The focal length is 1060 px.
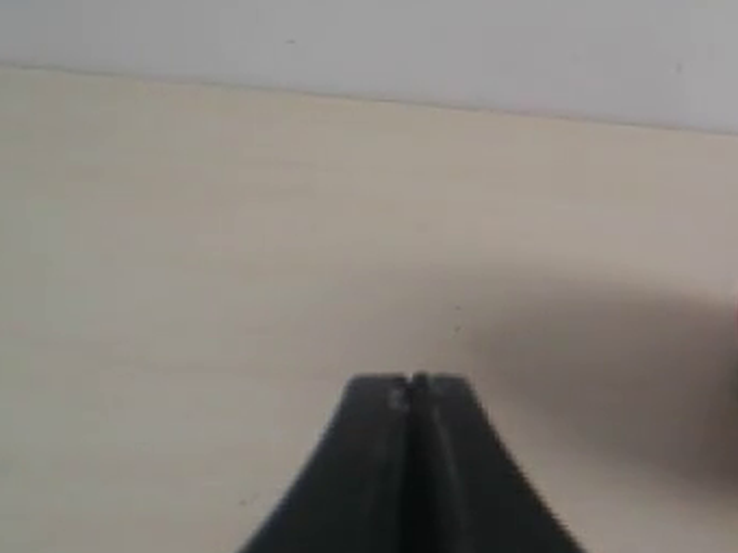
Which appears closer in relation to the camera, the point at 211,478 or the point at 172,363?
the point at 211,478

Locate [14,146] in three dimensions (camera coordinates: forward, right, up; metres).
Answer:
(0.594, -0.195, 0.072)

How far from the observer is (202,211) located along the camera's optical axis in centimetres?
55.4

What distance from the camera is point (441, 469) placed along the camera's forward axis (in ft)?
0.314

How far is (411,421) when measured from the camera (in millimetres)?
104

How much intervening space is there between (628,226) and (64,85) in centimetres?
35.4

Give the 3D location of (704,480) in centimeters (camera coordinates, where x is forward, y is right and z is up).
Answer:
(42.2, 13.0, -7.9)

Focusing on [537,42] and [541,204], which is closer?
[541,204]

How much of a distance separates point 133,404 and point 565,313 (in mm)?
205

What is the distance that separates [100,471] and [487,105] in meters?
0.398

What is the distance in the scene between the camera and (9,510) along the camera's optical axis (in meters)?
0.377

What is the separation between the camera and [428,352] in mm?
473

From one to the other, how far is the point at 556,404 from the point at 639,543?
0.075 metres

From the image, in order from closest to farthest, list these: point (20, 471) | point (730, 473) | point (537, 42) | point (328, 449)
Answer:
point (328, 449) < point (20, 471) < point (730, 473) < point (537, 42)

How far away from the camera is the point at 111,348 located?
0.454 meters

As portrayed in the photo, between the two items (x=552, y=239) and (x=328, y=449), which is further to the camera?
(x=552, y=239)

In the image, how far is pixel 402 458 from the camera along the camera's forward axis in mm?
98

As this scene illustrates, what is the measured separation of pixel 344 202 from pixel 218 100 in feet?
0.468

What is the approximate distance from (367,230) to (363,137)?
4.39 inches

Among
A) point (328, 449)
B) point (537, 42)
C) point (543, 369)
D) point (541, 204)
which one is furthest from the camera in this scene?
point (537, 42)

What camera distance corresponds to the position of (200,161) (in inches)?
23.68

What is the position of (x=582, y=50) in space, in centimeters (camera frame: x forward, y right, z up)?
(68.0, 13.9, 14.7)

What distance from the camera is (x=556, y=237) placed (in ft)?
1.869
